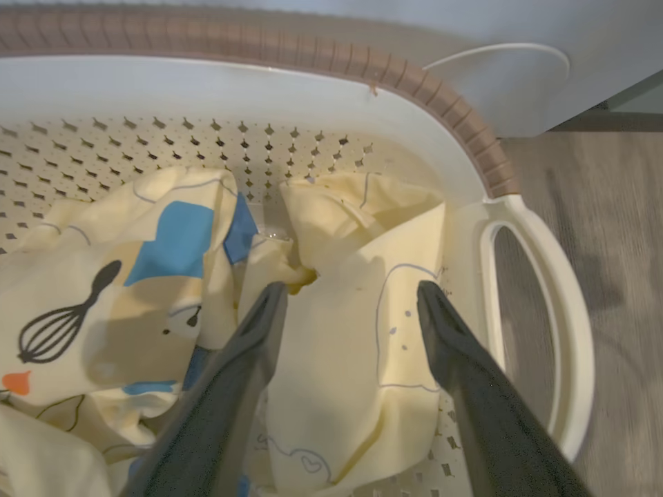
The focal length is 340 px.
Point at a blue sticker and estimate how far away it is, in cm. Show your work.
Pixel: (170, 256)
Endpoints: (164, 276), (180, 201)
Size in the image = √((180 - 164)² + (276 - 201)²) = 77 px
True size ≈ 4.1 cm
Distance = focal length × true size / size in the image = 340 × 4.1 / 77 = 18.1 cm
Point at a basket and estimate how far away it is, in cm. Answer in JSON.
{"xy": [77, 97], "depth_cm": 13.8}
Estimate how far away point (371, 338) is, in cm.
16.4
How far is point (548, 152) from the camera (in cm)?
35.5
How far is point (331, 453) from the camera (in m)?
0.155
